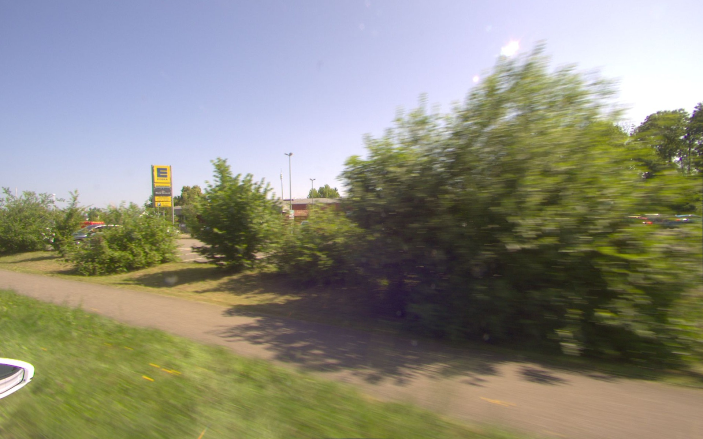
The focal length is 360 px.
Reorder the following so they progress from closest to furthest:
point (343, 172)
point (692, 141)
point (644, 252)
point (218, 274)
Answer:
point (644, 252) < point (343, 172) < point (218, 274) < point (692, 141)

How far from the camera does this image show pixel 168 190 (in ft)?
136

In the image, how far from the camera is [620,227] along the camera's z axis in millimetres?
5200

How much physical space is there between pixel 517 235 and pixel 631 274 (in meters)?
1.62

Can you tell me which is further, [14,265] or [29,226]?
[29,226]

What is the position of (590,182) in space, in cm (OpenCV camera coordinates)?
(347, -62, 523)

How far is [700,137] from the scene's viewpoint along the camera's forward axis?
6909 centimetres

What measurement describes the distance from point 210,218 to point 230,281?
2.15 m

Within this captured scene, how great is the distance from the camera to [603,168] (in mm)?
4497

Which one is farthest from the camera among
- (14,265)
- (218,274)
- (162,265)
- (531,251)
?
(14,265)

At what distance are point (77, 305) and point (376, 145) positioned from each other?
6.50 metres

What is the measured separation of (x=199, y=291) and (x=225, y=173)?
345 centimetres

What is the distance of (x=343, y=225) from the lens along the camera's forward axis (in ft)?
30.3

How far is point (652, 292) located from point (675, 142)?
76371 millimetres

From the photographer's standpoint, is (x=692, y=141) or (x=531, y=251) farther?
(x=692, y=141)

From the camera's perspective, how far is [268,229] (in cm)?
994

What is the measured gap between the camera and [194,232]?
1140cm

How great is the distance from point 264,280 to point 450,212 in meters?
6.19

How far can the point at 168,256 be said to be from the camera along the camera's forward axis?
50.0 ft

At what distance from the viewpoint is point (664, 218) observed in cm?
490

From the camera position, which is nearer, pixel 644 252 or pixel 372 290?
pixel 644 252

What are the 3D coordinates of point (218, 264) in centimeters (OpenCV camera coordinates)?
(-440, 121, 1186)

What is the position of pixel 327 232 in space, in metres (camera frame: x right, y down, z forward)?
(-0.58, 0.13, 8.71)
